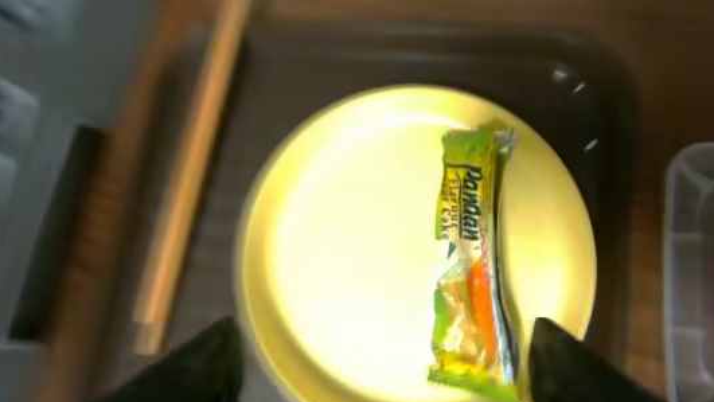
<question>is there a wrapper here
Reply YES or NO.</question>
<answer>YES</answer>
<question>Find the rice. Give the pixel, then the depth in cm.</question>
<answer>not in this picture</answer>
<question>How far from the spot at pixel (217,262) is the yellow plate at pixel (331,252)?</question>
<answer>7.7 centimetres</answer>
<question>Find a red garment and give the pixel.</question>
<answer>red garment not visible</answer>
